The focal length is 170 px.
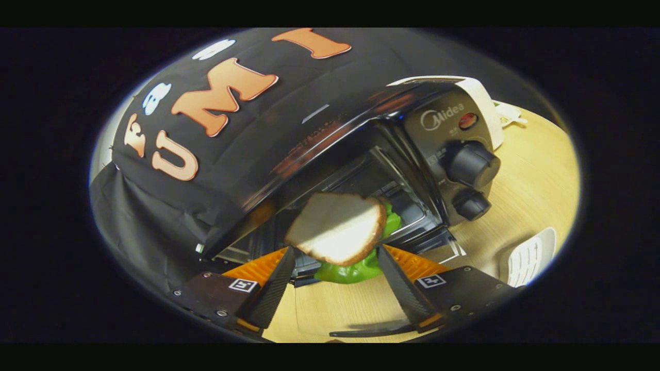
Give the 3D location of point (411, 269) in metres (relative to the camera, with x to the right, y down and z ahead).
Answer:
(0.050, 0.058, 0.091)

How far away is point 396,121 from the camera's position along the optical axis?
6.8 cm

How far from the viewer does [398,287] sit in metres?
0.09

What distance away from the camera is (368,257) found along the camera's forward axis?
136mm

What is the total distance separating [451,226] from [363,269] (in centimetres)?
10.9

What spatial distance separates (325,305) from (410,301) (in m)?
0.23

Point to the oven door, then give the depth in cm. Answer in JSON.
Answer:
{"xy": [317, 164], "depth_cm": 9.0}

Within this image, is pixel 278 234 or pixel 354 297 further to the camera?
pixel 278 234

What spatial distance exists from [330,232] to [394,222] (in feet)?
0.21

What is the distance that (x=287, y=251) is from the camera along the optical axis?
0.14 meters

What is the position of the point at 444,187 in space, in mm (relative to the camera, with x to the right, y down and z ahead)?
(76, -4, 99)

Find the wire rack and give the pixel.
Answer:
(371, 180)

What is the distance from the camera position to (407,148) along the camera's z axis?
0.08m

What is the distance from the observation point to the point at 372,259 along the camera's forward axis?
13.7 centimetres

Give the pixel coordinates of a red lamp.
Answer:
(467, 120)

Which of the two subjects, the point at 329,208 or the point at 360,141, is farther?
the point at 329,208

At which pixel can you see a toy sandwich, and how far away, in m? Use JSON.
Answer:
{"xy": [337, 226], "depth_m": 0.162}

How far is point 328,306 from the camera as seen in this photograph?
219mm

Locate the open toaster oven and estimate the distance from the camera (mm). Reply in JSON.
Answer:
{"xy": [412, 154], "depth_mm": 81}

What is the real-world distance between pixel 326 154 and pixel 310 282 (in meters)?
0.24

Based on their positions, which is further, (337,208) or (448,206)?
(337,208)

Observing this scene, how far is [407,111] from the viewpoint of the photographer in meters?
0.07
